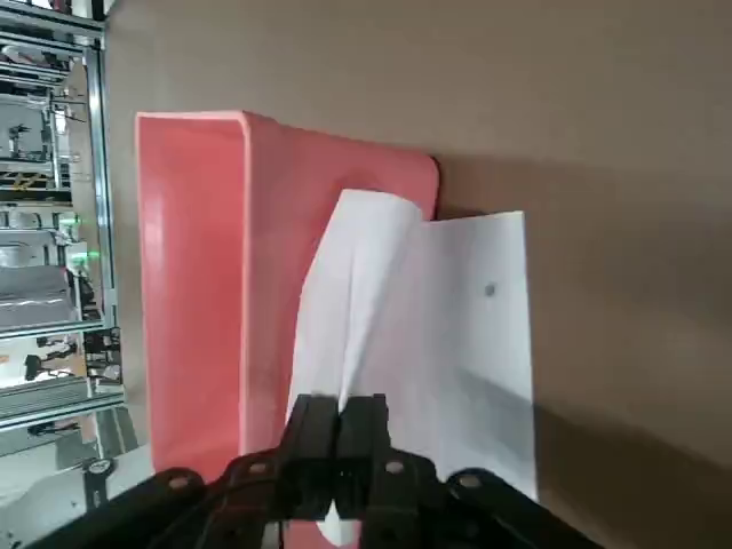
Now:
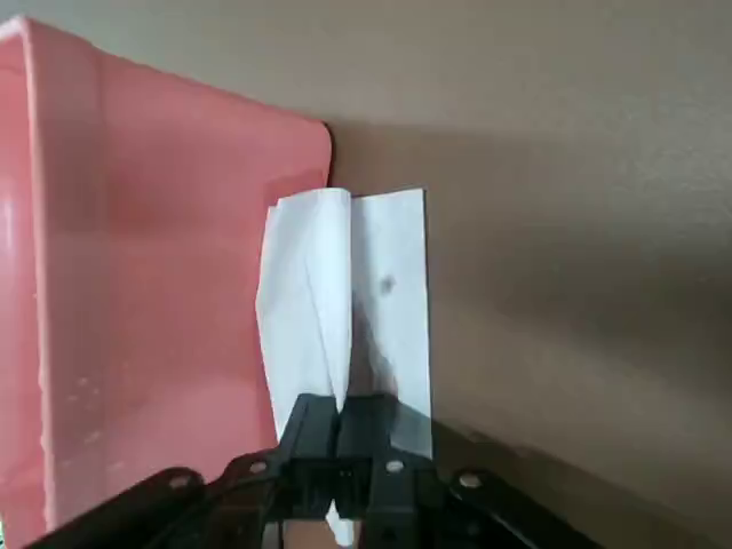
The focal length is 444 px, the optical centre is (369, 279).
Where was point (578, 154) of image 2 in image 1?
[661, 183]
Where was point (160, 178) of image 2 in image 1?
[319, 213]
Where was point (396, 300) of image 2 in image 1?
[498, 302]
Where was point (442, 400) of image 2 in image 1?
[542, 387]
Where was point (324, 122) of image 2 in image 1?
[431, 156]
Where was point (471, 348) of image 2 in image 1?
[568, 343]
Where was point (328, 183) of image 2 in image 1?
[437, 204]
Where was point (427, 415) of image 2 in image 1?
[529, 402]
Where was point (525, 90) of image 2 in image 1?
[613, 130]
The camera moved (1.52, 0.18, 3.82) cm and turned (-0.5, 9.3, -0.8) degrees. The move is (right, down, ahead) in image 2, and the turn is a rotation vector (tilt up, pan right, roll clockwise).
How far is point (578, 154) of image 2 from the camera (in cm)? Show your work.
Same point in image 1: (661, 183)
Lens distortion: small
Without the rotation = (661, 183) rotated by (0.5, -9.3, 0.8) degrees = (569, 191)
Parallax in y = 191 - 154 = 37 px
Pixels from centre = 191 - 279 = -88 px
Depth = (focal length · move down - pixels from centre · move ahead) / parallax = (444 · 0.18 - (-88) · 3.82) / 37 = (79.92 - (-336.16)) / 37 = 416.08 / 37 = 11.2 cm
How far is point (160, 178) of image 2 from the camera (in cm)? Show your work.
Same point in image 1: (319, 213)
Lens distortion: small
Without the rotation = (319, 213) rotated by (0.5, -9.3, 0.8) degrees = (245, 206)
Parallax in x = 245 - 160 = 85 px
Pixels from centre = 245 - 369 = -124 px
Depth = (focal length · move right - pixels from centre · move ahead) / parallax = (444 · 1.52 - (-124) · 3.82) / 85 = (674.88 - (-473.68)) / 85 = 1148.56 / 85 = 13.5 cm
